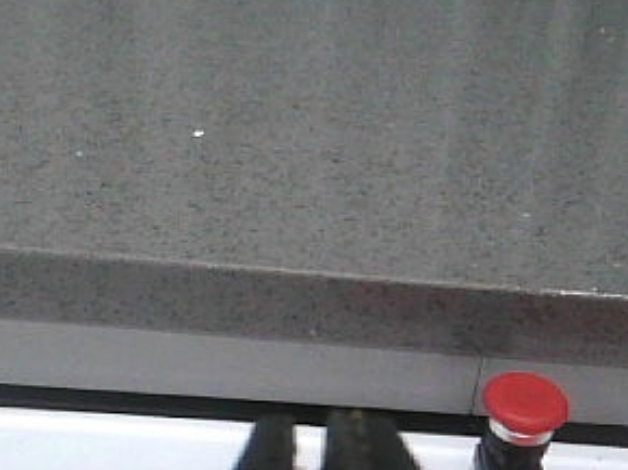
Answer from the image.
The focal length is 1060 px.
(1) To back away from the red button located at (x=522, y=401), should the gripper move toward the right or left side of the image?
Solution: Left.
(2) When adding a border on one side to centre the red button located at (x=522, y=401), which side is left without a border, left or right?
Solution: Left.
